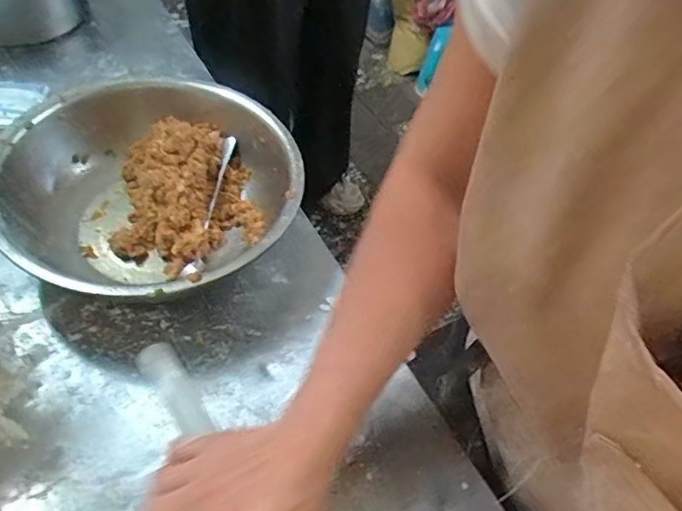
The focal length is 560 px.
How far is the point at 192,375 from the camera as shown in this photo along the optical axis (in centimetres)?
46.2

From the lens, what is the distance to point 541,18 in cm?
20.6

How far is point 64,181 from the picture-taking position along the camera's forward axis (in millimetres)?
552

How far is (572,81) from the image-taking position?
0.201 meters

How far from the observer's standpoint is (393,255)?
1.149 feet

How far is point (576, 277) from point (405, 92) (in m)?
2.217

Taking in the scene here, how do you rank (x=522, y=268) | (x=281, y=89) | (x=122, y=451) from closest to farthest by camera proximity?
(x=522, y=268) → (x=122, y=451) → (x=281, y=89)

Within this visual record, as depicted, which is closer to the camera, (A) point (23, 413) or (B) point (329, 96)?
(A) point (23, 413)

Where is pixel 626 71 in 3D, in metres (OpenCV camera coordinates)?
(0.092, -0.060, 0.186)

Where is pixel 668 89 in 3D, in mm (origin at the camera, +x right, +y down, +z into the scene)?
(102, -52, 180)

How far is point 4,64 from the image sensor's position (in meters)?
0.691

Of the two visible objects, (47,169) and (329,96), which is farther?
(329,96)

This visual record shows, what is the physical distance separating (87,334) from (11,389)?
0.072m

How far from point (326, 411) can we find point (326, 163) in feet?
3.904

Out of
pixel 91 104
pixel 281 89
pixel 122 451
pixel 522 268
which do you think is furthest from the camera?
pixel 281 89

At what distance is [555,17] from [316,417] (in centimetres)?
26.9

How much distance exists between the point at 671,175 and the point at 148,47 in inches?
29.09

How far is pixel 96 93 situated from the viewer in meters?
0.552

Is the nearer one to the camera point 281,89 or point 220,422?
point 220,422

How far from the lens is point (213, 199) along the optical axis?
560 millimetres

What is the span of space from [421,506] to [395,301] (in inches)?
6.97

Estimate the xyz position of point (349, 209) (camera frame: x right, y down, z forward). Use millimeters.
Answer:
(24, -144, 1752)

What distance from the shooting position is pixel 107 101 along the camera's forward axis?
56.2 centimetres
